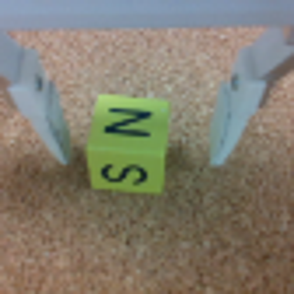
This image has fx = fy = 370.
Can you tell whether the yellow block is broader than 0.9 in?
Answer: yes
